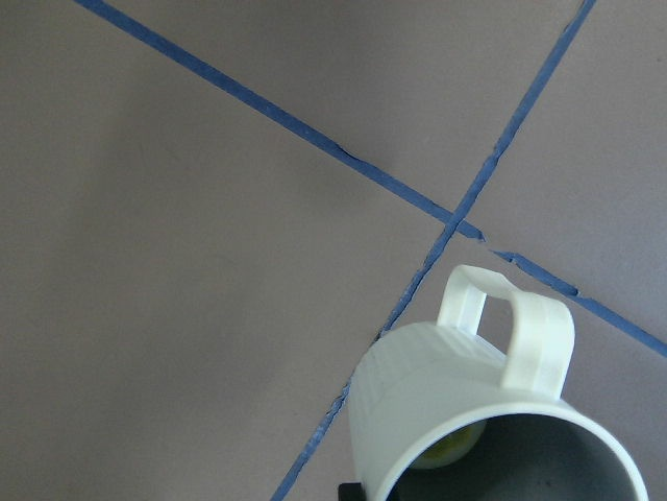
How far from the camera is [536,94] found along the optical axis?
1.208ft

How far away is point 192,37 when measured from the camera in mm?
336

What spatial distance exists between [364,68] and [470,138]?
9.6 centimetres

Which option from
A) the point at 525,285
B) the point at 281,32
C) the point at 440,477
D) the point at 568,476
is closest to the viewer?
the point at 568,476

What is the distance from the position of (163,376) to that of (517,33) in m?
0.377

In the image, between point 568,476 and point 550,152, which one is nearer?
point 568,476

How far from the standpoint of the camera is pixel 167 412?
39.5 centimetres

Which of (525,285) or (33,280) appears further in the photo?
(525,285)

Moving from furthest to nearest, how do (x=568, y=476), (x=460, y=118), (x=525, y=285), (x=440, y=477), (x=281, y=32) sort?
1. (x=525, y=285)
2. (x=460, y=118)
3. (x=281, y=32)
4. (x=440, y=477)
5. (x=568, y=476)

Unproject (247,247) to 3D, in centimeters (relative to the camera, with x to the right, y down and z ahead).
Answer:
(-6.6, -0.4, 37.2)

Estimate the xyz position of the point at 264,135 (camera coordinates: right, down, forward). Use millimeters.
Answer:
(-51, -86, 355)

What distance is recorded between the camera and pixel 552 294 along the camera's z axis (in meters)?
0.406

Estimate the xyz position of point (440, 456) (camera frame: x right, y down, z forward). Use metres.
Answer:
(0.045, 0.085, 0.204)

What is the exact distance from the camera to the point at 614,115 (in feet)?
1.239

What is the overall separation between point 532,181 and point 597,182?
55mm

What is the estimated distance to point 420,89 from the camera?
359mm

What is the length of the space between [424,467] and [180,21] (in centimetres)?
31.6

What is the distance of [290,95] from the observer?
1.152 feet

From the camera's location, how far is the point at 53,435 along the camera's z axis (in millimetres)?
389

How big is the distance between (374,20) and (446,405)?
0.978ft

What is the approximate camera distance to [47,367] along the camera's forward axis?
1.236 feet

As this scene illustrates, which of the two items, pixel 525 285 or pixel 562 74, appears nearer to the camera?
pixel 562 74

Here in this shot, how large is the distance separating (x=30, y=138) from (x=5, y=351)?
0.537 ft
